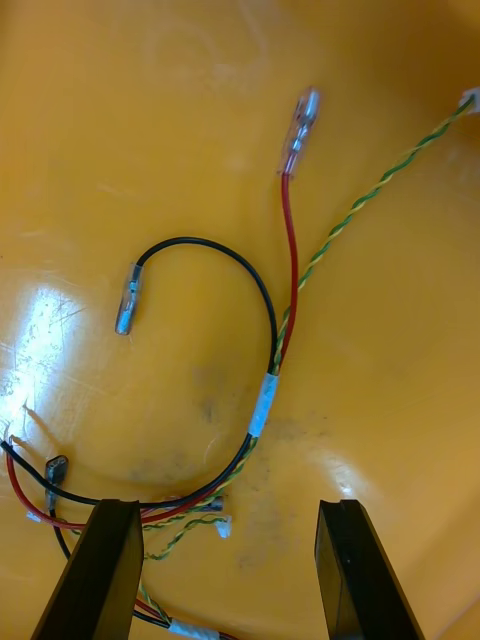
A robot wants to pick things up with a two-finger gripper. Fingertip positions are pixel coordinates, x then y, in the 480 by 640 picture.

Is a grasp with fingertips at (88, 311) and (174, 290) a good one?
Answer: No

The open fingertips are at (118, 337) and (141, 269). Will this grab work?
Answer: No

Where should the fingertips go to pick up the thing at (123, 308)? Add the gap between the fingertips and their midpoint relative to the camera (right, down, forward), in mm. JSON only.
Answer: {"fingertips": [[86, 288], [174, 313]], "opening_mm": 28, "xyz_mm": [-31, -6, 123]}

